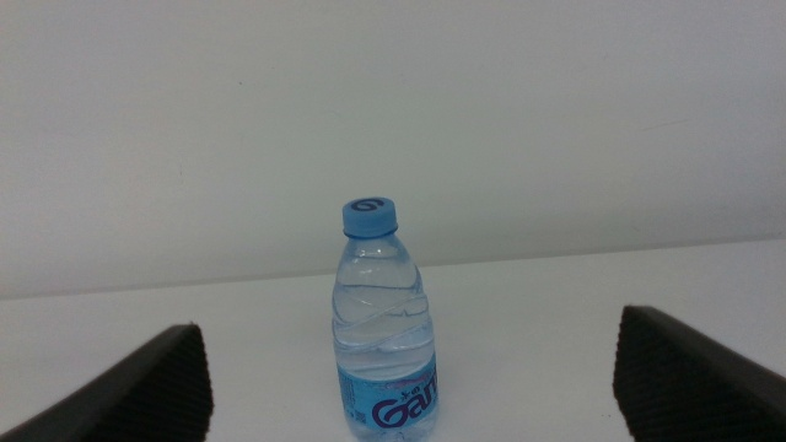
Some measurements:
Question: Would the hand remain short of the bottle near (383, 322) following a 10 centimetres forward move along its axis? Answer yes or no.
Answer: Yes.

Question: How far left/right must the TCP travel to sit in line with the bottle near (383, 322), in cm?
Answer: Left 1.1 centimetres.

